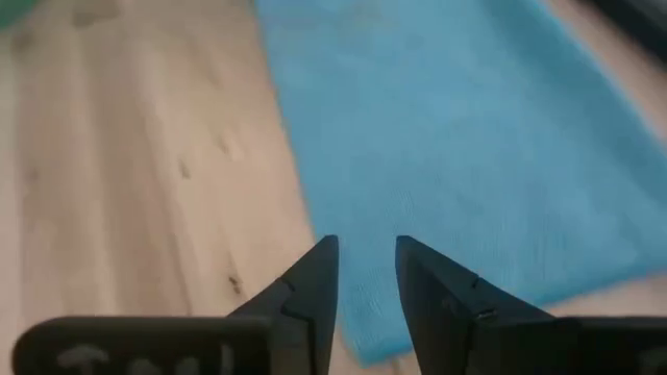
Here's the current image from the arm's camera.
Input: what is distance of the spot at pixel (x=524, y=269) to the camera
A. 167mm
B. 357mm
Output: A
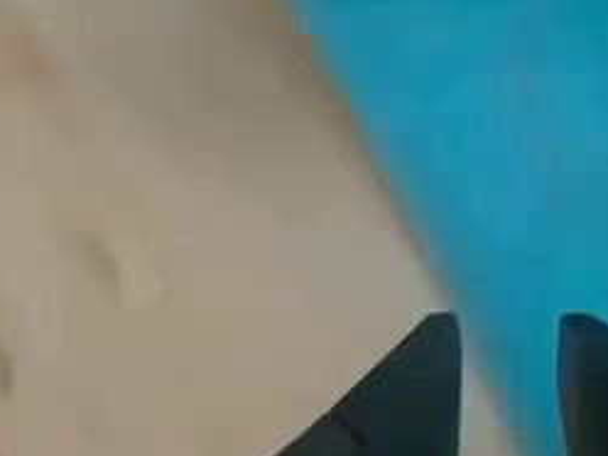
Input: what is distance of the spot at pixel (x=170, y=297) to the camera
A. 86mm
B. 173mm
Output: B
